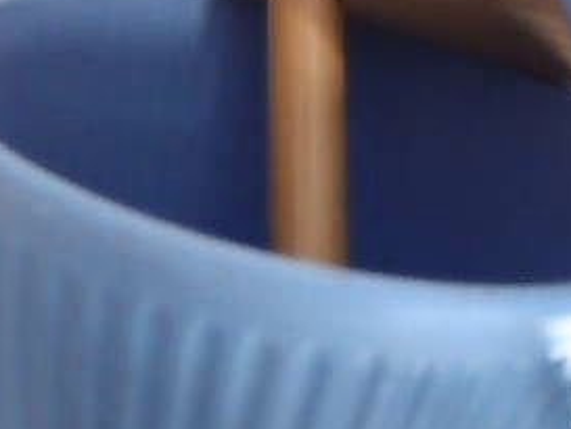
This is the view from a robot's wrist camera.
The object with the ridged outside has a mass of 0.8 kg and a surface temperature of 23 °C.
Q1. What distance is the point at (x=304, y=116) from the camera at in inches? Reply in plain English.
A1. The point at (x=304, y=116) has a depth from the camera of 4.5 inches.

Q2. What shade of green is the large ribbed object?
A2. It's blue, not green

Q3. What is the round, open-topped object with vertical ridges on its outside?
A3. A cup or similar container

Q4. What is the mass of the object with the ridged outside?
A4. 0.8 kg

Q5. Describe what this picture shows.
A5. A blurry close-up of a blue ribbed container with a brown, wood-like stick inside it and another brown object at the upper right.

